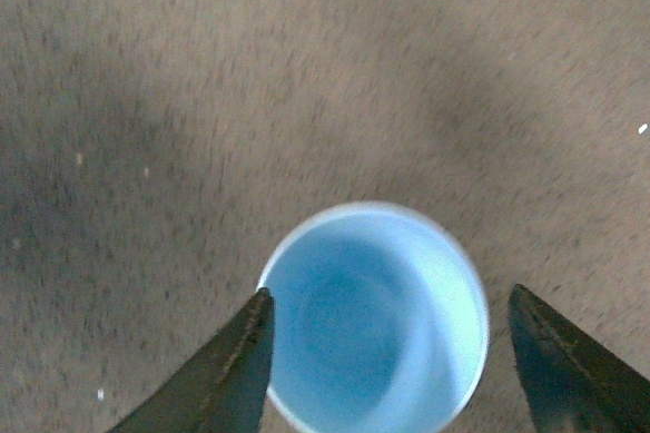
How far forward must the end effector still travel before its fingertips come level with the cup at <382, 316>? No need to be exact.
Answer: Still 0.09 m.
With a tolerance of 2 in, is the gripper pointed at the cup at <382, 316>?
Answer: nope
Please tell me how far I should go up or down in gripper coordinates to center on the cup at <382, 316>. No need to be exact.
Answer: Shift 0.09 m down.
